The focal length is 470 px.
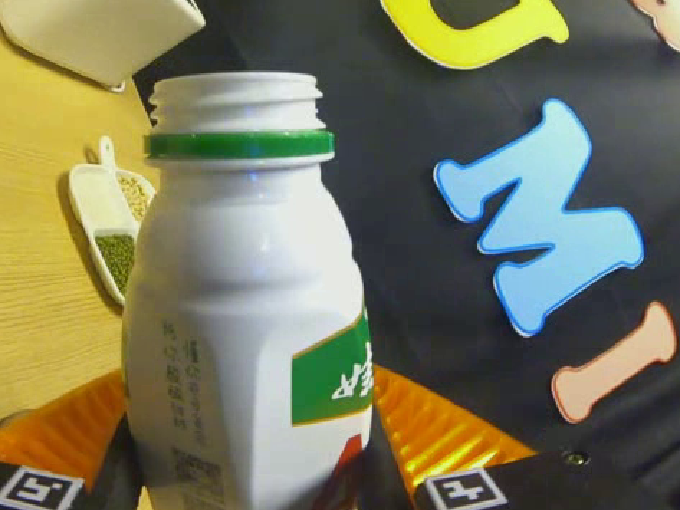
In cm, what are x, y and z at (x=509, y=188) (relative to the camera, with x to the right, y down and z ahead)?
(25.1, -10.1, 65.5)

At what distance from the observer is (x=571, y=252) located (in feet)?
2.194

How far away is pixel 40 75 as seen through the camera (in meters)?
0.359

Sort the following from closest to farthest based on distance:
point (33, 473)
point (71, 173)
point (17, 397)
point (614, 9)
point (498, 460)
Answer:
1. point (33, 473)
2. point (498, 460)
3. point (17, 397)
4. point (71, 173)
5. point (614, 9)

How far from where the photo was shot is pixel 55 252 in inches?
11.54

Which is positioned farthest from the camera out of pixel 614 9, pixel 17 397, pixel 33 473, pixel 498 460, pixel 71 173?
pixel 614 9

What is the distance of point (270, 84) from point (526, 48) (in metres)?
0.698

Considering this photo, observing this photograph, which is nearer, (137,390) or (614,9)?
(137,390)

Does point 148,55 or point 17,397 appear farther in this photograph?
point 148,55

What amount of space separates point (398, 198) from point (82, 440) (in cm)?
60.8

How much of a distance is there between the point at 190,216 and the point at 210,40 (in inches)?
26.89

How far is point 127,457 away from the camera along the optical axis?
0.099m

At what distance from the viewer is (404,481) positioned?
0.090m

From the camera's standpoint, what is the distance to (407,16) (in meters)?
0.619

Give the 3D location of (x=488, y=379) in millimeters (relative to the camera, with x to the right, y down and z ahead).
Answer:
(240, 233, 708)

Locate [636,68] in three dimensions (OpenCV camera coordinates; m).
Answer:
(0.521, -0.322, 0.623)

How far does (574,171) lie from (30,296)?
0.701 meters

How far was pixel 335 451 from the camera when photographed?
101 mm

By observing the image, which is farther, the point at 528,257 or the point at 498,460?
the point at 528,257

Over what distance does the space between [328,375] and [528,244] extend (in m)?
0.643

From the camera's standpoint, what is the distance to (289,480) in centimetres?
9.6

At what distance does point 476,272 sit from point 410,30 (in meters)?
0.420

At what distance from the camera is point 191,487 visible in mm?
98
